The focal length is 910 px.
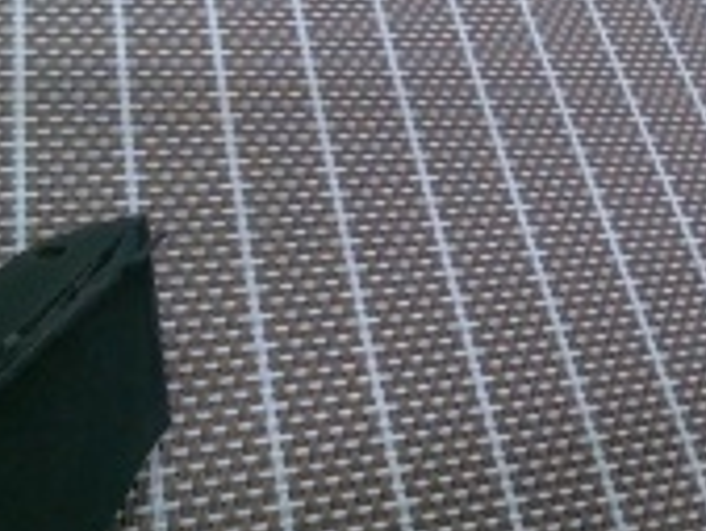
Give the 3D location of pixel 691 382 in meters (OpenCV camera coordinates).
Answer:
(0.046, 0.016, 0.119)

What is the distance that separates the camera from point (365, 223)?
0.123m

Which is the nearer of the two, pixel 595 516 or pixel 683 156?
pixel 595 516

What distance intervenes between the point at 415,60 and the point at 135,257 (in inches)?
2.70

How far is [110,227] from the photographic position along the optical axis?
8.8cm

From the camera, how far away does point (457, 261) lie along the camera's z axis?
4.82 inches

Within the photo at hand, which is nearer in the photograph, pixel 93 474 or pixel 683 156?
pixel 93 474

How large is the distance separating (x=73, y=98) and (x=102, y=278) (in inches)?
2.06

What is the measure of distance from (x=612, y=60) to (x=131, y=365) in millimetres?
98

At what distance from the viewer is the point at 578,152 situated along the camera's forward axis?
5.33 inches

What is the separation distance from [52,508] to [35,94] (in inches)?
2.69

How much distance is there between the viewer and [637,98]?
0.143 meters

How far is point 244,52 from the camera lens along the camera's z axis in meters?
0.134

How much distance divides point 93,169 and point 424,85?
1.93 inches

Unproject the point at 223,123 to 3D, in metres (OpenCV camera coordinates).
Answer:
(-0.017, -0.020, 0.127)

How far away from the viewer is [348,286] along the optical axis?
118mm

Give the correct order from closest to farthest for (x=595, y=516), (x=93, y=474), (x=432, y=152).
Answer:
(x=93, y=474)
(x=595, y=516)
(x=432, y=152)

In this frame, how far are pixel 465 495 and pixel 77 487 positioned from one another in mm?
47

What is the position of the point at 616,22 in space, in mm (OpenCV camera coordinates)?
(46, -42, 151)

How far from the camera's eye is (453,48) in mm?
142

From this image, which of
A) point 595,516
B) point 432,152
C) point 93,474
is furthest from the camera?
point 432,152

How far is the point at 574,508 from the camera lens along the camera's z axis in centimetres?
10.8
